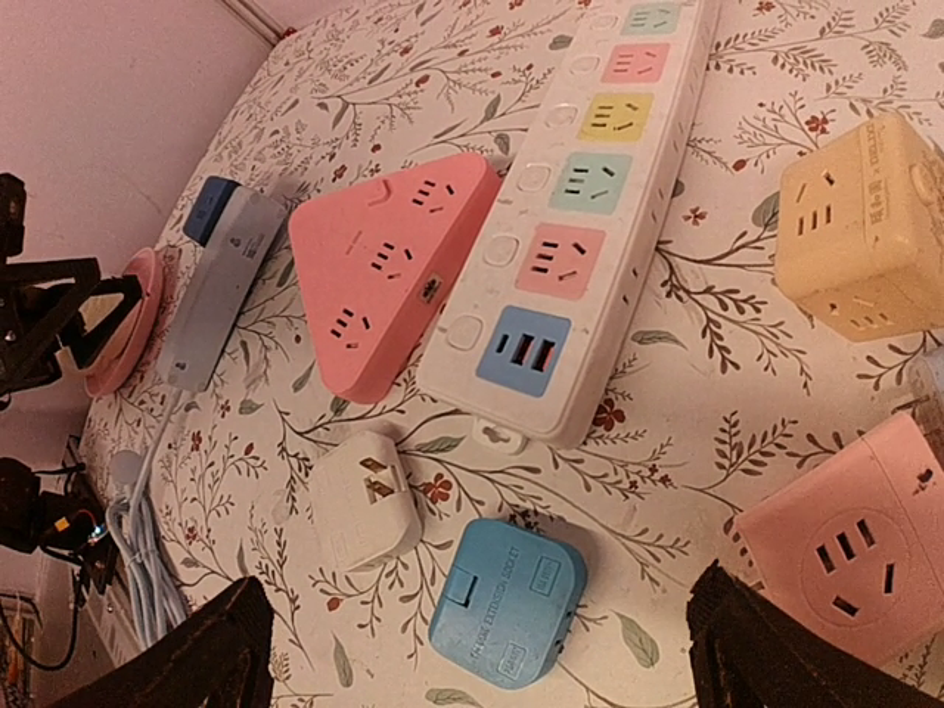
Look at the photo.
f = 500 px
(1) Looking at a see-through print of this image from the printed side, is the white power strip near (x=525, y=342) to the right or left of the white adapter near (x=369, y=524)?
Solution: Right
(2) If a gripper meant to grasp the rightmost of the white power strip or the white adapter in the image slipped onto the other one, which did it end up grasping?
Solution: The white adapter
